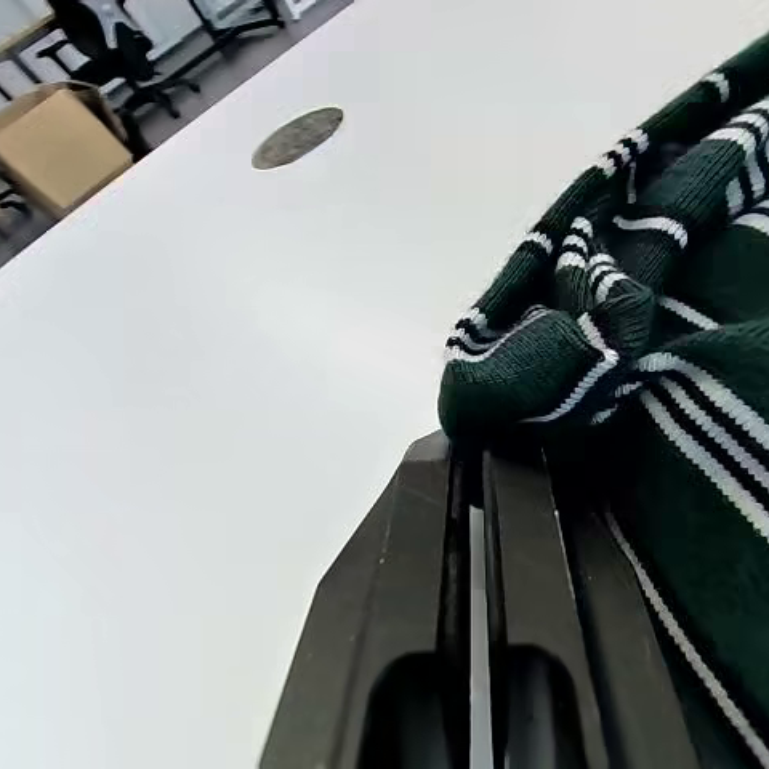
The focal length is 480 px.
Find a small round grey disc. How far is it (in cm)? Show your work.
Location: (298, 140)
Edge pixels: (252, 167), (342, 109)
Apparent span = √((342 − 252)² + (167 − 109)²) = 107 px
True span ≈ 6.8 cm
Depth = focal length × true span ÷ apparent span = 480 × 6.8 ÷ 107 = 30.5 cm
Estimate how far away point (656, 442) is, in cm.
7.2
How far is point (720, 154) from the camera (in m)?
0.097
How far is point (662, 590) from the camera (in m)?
0.069
